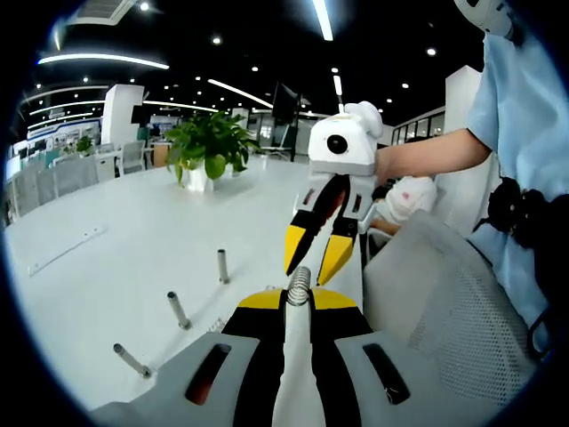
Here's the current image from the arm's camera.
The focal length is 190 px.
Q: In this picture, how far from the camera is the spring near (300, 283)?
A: Approx. 12.5 cm
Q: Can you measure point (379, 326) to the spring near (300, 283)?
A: Approx. 19.1 cm
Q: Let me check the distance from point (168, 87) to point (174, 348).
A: Approx. 654.8 cm
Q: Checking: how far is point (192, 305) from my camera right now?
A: Approx. 20.5 cm
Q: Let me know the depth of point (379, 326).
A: Approx. 21.3 cm
